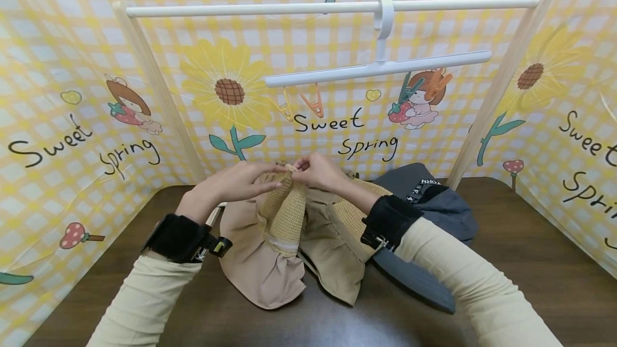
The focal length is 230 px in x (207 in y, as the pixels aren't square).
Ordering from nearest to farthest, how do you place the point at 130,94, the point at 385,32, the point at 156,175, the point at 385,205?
1. the point at 385,205
2. the point at 385,32
3. the point at 130,94
4. the point at 156,175

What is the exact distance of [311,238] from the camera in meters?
0.493

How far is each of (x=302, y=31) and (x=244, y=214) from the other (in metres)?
0.414

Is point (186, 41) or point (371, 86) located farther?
point (371, 86)

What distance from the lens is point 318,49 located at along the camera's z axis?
1.365ft

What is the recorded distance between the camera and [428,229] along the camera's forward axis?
0.286 meters

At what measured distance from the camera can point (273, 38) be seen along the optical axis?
0.396 meters

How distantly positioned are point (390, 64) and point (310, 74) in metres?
0.132

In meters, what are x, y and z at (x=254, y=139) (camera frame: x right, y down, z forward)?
(-0.151, -0.089, 0.554)

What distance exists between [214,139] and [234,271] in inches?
12.74

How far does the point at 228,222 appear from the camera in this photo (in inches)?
20.80

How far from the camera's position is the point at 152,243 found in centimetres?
27.3

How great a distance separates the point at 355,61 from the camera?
440 millimetres

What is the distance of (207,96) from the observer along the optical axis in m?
0.473

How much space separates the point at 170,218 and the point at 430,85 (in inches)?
18.52

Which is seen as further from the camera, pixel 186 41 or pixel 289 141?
pixel 289 141

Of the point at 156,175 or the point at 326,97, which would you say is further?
the point at 156,175

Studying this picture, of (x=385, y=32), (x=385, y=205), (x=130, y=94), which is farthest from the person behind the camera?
(x=130, y=94)

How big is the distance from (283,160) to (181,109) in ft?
0.832

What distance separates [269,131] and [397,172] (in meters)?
0.381

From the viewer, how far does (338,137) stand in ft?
1.880

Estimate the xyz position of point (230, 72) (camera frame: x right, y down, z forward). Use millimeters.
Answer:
(-162, -208, 435)

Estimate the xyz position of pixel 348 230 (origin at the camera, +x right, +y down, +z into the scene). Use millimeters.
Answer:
(62, 127, 475)
